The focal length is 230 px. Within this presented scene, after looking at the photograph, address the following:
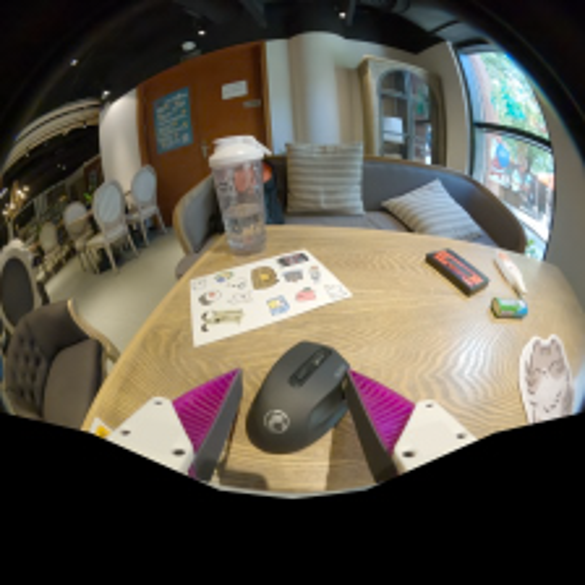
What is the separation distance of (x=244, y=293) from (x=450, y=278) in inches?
13.52

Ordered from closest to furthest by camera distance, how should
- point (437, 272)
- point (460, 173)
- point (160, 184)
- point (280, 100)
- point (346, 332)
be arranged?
point (346, 332) < point (437, 272) < point (460, 173) < point (280, 100) < point (160, 184)

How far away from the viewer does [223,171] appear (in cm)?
32.0

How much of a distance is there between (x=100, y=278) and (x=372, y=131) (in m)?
3.596

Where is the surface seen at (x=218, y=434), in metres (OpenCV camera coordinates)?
(-0.036, 0.070, 0.091)

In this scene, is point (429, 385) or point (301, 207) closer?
point (429, 385)

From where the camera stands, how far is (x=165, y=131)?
7.034ft

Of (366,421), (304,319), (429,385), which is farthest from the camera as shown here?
(304,319)

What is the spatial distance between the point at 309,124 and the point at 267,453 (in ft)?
8.942

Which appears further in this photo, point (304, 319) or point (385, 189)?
point (385, 189)

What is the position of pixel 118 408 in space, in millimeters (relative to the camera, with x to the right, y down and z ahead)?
(-204, 137, 178)

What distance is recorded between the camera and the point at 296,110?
1.979m

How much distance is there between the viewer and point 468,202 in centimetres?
107.8

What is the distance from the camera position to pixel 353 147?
107.0cm

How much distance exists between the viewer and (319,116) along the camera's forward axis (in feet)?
6.325

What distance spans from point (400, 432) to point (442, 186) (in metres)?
1.503

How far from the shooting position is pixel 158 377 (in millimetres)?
220

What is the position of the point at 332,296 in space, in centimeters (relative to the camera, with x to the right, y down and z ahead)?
(5.6, 0.7, 31.8)

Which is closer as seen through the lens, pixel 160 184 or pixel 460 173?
pixel 460 173

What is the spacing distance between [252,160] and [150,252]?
282.3 cm

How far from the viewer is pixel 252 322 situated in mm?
286

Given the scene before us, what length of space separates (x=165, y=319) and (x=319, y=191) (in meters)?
1.093

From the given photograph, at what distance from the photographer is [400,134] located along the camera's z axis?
66.12 inches
